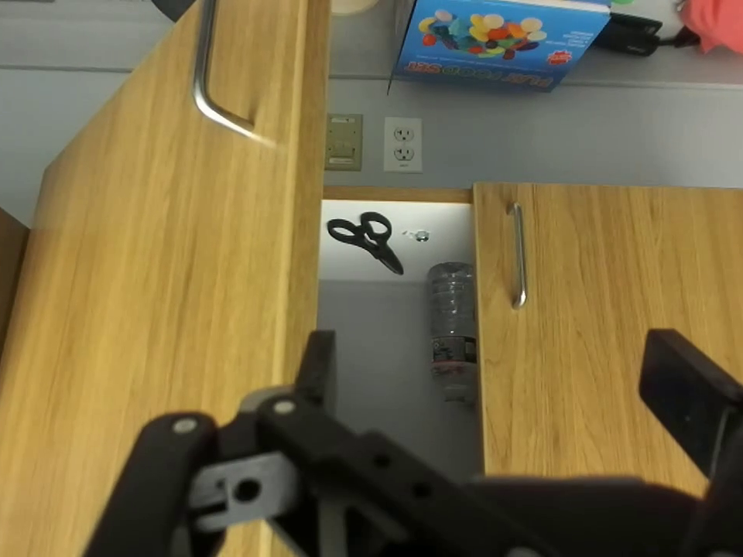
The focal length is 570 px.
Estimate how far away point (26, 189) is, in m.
0.978
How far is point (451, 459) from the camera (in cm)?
78.4
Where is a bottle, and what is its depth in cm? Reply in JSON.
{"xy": [451, 275], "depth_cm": 79.0}
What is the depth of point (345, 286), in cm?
85.1
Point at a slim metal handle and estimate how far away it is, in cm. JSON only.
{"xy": [513, 207], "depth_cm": 58.6}
